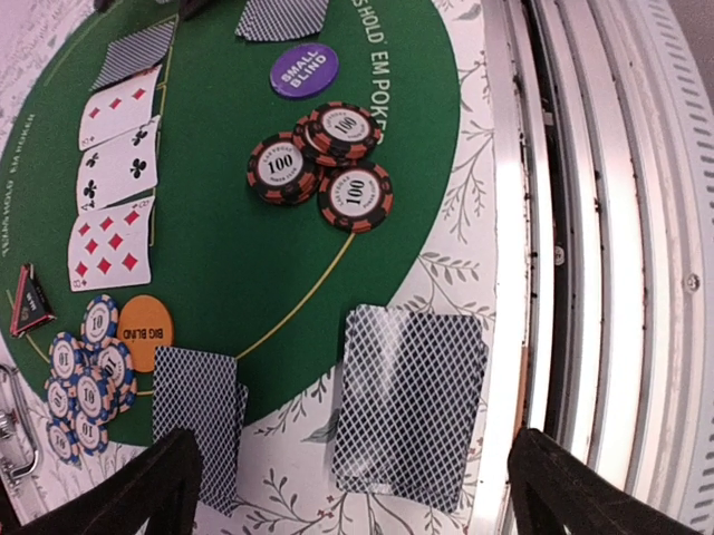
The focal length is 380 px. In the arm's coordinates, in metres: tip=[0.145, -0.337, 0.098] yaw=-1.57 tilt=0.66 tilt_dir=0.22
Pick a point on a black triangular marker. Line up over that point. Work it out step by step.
Black triangular marker: at (30, 311)
Where the gripper would land: (383, 405)
Error right in the picture ≈ -0.283 m
Error up in the picture ≈ 0.039 m
Picture right, in the arm's axes = (cos(yaw), sin(yaw)) = (cos(-1.57), sin(-1.57)) = (0.001, -1.000)
Picture up, in the arm's axes = (-sin(yaw), cos(yaw)) = (1.000, 0.001)
Move = error right × picture right + error up × picture up = -0.283 × (0.001, -1.000) + 0.039 × (1.000, 0.001) = (0.039, 0.283) m
New position = tip + move = (0.145, -0.337) + (0.039, 0.283) = (0.184, -0.054) m
Distance to move = √(0.039² + 0.283²) = 0.286 m
Lined up to begin with (within 0.02 m)? 0.286 ≥ 0.02, so no
